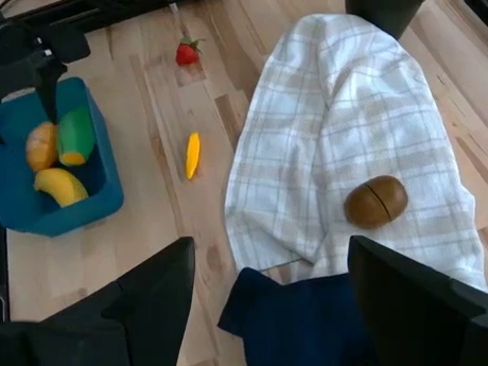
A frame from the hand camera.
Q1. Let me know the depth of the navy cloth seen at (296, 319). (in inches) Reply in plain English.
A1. Maybe 12.8 inches.

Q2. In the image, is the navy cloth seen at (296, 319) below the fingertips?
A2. Yes.

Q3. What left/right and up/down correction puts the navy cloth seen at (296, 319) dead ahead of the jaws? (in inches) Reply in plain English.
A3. I'd say 1.5 inches right and 6.8 inches down.

